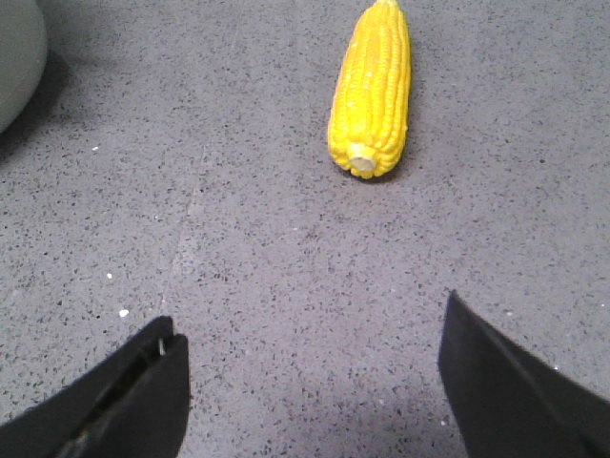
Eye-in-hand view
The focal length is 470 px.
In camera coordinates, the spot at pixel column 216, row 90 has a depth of 37.5 cm.
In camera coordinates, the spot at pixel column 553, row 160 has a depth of 32.8 cm.
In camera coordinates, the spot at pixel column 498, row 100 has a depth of 36.2 cm.
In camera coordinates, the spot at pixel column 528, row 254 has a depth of 28.9 cm.
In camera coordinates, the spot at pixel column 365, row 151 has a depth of 29.2 cm.
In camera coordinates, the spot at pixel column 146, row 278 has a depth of 28.6 cm.
